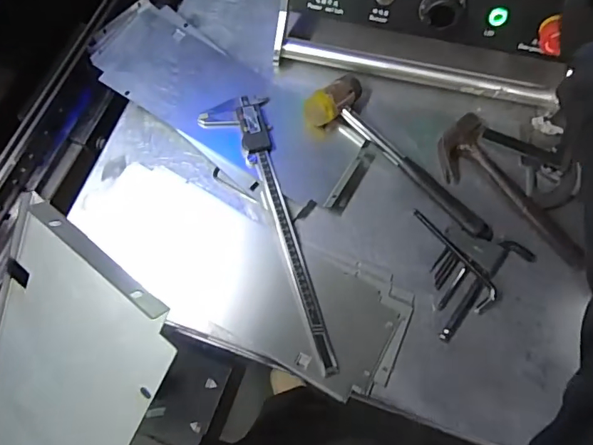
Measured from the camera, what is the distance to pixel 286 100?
706 mm

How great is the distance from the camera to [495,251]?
2.167ft

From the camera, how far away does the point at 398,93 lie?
0.737 metres

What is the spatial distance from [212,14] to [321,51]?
19.8cm

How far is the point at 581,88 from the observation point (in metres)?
0.468

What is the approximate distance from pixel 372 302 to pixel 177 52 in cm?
46.9

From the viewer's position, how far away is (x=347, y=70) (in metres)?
0.728

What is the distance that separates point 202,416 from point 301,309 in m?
0.937

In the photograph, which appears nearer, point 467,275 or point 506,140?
point 467,275

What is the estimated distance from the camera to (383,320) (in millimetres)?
622

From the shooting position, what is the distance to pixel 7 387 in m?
0.361

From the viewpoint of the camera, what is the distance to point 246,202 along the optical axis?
2.175ft

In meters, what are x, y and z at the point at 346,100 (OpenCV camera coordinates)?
(0.071, -0.176, 0.676)

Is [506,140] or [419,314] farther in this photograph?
[506,140]

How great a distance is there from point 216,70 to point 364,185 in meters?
0.290

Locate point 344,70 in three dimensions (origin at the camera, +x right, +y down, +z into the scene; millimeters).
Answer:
(76, -240, 737)

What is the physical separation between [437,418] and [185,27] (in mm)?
670

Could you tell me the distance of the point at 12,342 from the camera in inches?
13.39

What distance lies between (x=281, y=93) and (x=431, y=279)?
35.0 cm

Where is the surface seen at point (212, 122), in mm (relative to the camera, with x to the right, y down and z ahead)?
(-122, -146, 670)
